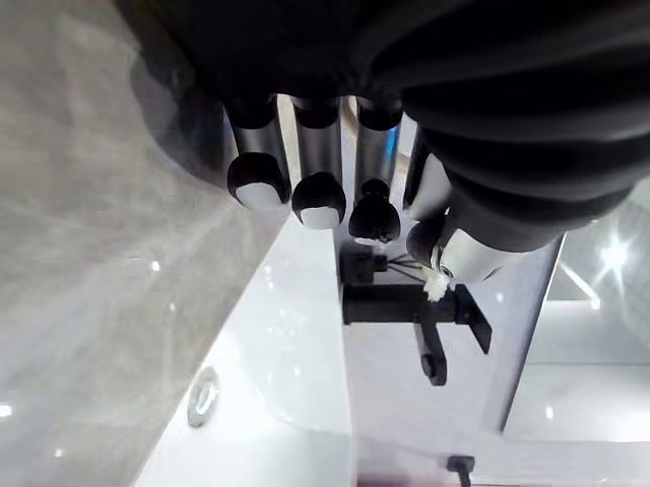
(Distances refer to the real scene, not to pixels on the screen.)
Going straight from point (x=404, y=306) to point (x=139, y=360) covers 0.325 m.
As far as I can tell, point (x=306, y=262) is 0.308 m from the camera.
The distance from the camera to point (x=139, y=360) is 0.093 m.
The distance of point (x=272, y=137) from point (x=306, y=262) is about 0.219 m.
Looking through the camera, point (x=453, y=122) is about 0.051 m away.
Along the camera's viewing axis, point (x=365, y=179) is 0.118 m out.
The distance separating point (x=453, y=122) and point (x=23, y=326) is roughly 0.091 m.
